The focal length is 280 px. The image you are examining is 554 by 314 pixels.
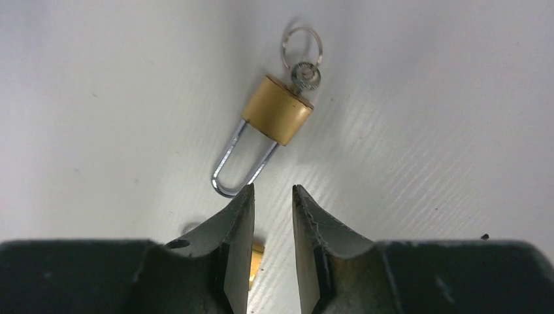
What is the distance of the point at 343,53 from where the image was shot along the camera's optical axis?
0.467 ft

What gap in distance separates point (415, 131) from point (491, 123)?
0.124 feet

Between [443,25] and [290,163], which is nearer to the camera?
[443,25]

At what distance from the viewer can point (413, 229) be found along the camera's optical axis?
0.17 meters

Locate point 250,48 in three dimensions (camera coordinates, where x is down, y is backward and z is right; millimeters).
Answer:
(-57, -147, -13)

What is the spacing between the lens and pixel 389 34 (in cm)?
13.6

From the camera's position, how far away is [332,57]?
14.4 cm

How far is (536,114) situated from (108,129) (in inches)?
9.37

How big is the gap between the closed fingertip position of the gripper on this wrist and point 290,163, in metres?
0.03

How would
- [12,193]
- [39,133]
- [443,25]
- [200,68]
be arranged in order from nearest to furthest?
[443,25]
[200,68]
[39,133]
[12,193]

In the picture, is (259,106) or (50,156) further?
(50,156)

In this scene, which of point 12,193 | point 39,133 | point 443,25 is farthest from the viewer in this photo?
point 12,193

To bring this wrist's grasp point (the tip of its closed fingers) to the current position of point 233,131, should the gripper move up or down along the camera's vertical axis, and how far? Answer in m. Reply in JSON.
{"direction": "up", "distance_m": 0.032}

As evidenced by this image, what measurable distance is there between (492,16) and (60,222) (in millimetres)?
296

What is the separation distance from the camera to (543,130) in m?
0.14

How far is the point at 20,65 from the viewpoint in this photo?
167 mm

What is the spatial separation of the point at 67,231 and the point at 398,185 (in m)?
0.24

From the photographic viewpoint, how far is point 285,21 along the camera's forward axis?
14.0 centimetres

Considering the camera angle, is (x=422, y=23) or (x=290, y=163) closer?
(x=422, y=23)

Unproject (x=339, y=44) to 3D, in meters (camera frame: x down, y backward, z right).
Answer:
(-0.057, -0.141, 0.032)

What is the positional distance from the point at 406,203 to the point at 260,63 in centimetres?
11.7

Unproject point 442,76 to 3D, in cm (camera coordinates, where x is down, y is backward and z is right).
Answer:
(-4.1, -14.0, 8.4)

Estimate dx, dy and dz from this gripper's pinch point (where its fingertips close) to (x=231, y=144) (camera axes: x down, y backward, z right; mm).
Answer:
(-25, -18, -24)

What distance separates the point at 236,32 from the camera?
14.5 centimetres

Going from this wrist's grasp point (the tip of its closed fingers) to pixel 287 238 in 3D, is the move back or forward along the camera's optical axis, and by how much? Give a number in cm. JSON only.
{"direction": "forward", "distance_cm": 4.0}

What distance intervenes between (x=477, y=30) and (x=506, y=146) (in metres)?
0.06

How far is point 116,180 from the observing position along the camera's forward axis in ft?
0.62
